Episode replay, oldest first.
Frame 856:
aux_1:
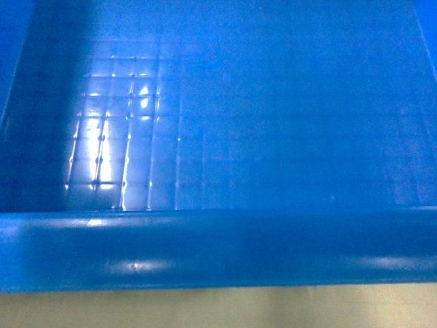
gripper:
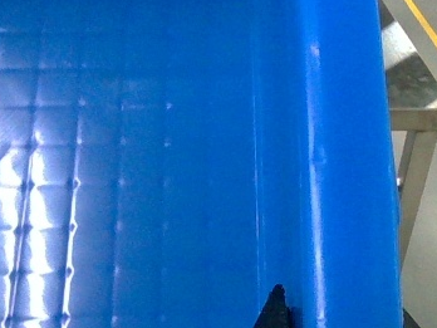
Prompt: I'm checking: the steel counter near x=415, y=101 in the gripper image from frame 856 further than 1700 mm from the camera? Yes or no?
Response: No.

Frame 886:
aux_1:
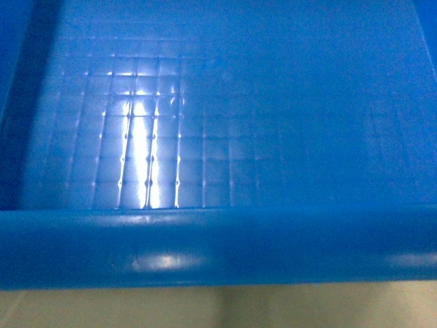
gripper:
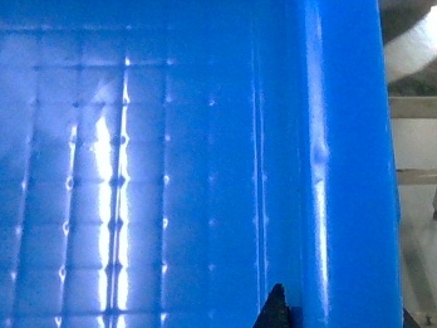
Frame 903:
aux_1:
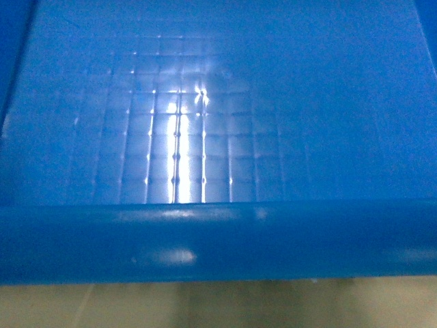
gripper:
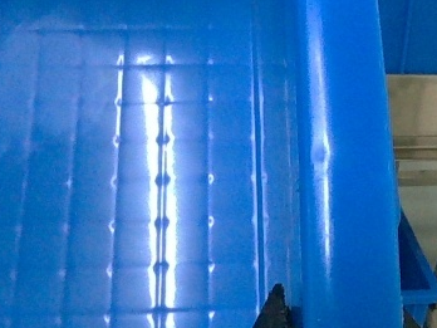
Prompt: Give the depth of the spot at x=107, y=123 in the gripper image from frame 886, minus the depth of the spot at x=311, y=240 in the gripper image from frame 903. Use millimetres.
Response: 181 mm.

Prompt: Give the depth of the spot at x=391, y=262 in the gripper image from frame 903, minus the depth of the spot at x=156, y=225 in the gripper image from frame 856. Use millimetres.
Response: -165 mm.

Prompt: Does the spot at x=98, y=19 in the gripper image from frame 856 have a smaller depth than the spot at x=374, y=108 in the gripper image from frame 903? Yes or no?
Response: No.

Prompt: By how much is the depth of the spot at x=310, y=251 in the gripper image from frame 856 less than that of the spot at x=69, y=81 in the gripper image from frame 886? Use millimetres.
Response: 189 mm.

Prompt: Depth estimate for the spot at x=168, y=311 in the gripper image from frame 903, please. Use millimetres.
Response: 230 mm.

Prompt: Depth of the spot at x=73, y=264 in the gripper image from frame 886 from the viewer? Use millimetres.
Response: 239 mm.

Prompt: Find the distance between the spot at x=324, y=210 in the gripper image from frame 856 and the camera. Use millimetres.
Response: 79 mm.

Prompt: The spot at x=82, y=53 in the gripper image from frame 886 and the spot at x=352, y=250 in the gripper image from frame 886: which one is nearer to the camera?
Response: The spot at x=352, y=250 in the gripper image from frame 886.

